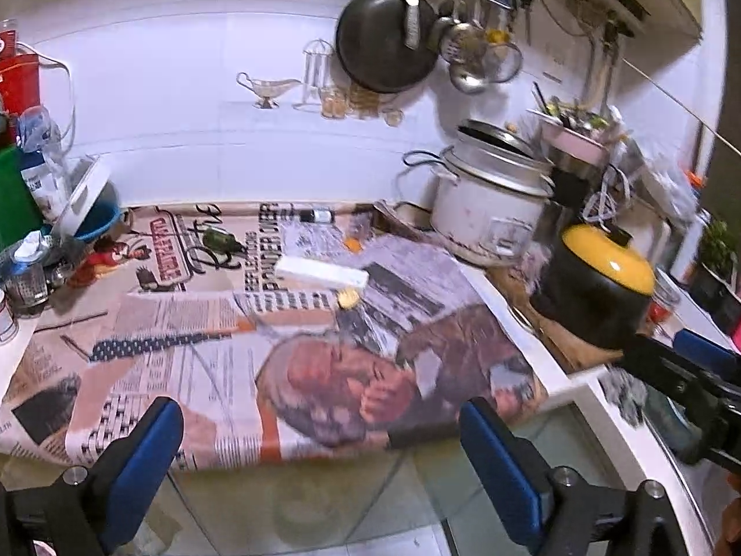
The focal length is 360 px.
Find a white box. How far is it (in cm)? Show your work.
Pixel: (323, 274)
Edges: (276, 264), (366, 283)
Size in the image = sqrt((366 - 276)^2 + (283 - 264)^2) = 92 px
Actual size: about 15.3 cm
Distance = focal length * actual size / size in the image = 360 * 15.3 / 92 = 59.9 cm
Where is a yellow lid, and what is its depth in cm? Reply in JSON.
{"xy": [609, 253], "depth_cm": 46.6}
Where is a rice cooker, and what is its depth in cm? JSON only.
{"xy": [488, 200], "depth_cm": 60.6}
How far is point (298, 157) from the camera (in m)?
0.714
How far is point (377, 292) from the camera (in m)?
0.585
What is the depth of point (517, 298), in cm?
60.1
